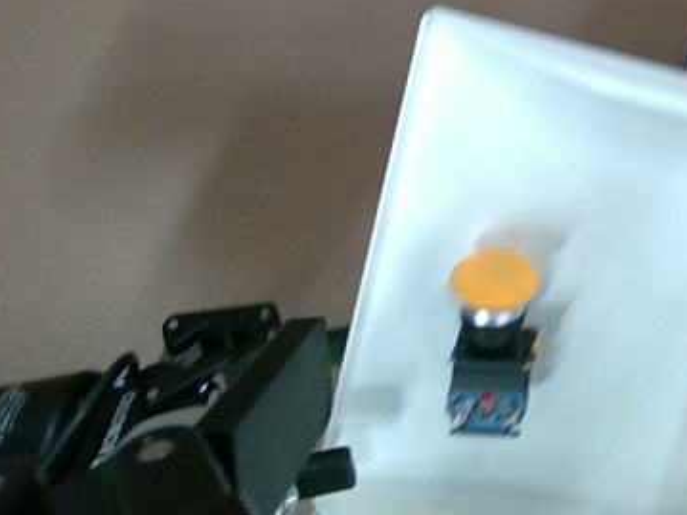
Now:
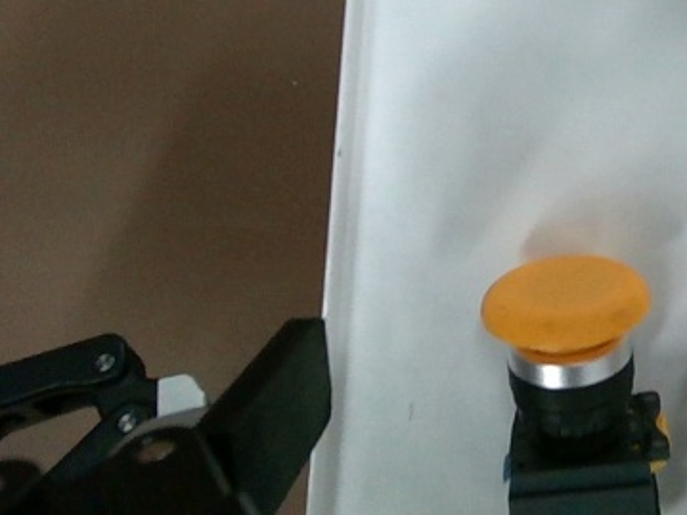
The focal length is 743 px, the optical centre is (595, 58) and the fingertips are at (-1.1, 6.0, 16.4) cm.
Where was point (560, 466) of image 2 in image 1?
[480, 359]
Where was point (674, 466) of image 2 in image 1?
[541, 364]
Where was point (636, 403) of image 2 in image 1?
[524, 333]
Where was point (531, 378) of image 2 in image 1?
[471, 319]
